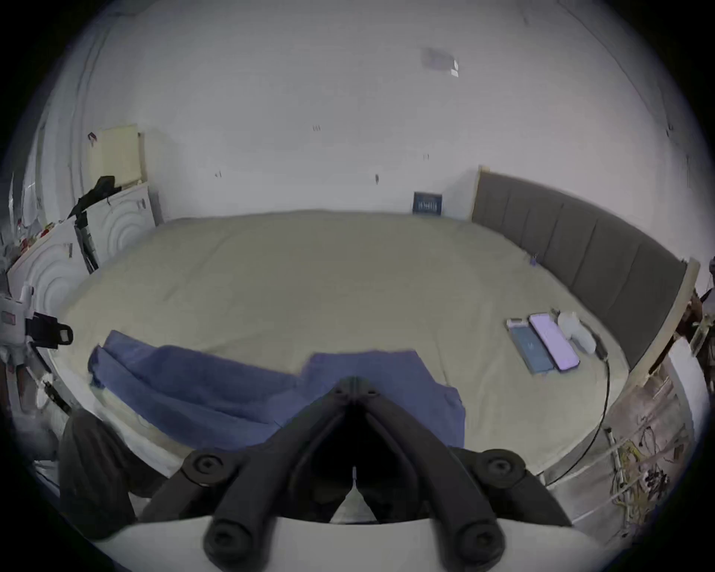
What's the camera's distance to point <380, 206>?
About 115.6 cm.
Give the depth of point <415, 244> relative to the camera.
About 82.5 cm.
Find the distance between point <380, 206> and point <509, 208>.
About 69.7 cm.
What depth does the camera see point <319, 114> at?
About 87.1 cm.
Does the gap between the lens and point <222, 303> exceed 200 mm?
Yes.
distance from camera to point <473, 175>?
About 104.5 cm.
